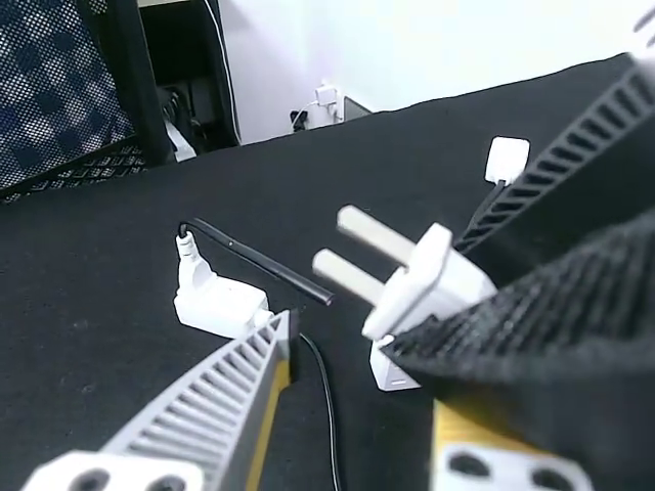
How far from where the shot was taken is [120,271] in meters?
0.322

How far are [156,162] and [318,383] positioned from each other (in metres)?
0.468

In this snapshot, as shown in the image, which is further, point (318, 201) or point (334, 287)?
point (318, 201)

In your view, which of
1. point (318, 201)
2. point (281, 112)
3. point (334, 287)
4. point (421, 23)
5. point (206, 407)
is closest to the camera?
point (206, 407)

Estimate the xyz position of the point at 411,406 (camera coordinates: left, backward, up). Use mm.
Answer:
(-47, -228, -81)

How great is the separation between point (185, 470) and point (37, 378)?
0.227 meters

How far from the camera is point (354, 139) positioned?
47.1cm

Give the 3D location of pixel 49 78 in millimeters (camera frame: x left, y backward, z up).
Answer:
(282, -494, 171)

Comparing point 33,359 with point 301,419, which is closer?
point 301,419

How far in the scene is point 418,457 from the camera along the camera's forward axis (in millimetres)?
208

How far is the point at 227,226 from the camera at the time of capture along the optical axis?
357mm

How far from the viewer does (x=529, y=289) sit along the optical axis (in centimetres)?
7.0

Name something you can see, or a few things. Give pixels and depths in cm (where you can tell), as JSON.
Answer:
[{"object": "black worktop", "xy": [93, 277], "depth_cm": 31.8}, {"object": "corded socket", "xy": [217, 305], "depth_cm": 26.4}, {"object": "white plug", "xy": [425, 281]}]

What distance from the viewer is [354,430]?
220 millimetres

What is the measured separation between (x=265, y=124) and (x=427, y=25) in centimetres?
74.7

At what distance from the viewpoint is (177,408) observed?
9.1cm

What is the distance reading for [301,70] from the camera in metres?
1.431

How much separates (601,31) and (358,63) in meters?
0.610
